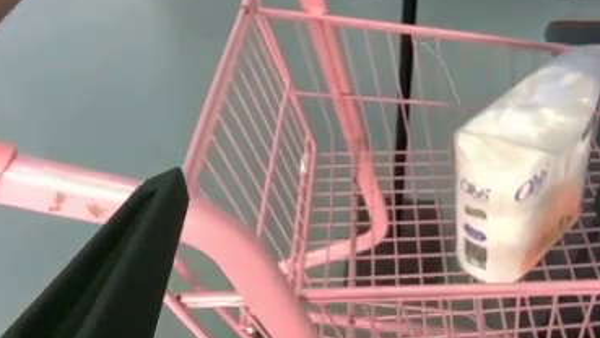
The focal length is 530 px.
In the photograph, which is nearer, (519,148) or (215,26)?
(519,148)

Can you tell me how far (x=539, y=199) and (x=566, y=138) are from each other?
0.180 ft

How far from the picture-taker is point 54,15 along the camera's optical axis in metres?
2.051

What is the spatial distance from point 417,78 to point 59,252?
1.116m

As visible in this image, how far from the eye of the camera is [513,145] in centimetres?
41.1

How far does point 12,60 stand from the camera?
6.106ft

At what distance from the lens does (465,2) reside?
2.030 meters

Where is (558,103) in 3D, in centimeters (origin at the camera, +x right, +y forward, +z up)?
(21.6, 43.6, 5.5)

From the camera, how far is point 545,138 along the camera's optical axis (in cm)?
42.1

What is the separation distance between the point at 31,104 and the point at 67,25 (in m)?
0.434

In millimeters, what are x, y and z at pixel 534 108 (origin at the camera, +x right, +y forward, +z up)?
(194, 435, 51)

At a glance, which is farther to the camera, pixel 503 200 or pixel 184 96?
pixel 184 96

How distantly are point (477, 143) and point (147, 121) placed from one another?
135.2cm

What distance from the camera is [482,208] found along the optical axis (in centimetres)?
43.6

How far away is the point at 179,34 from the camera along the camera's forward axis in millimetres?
1945

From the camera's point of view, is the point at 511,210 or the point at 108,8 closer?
the point at 511,210

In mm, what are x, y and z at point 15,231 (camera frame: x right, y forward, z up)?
(-662, 1319, -150)

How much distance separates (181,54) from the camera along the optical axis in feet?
6.116

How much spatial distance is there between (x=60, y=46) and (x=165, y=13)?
370 mm

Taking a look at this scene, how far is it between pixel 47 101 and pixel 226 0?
0.755 metres

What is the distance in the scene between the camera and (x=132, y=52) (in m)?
1.878
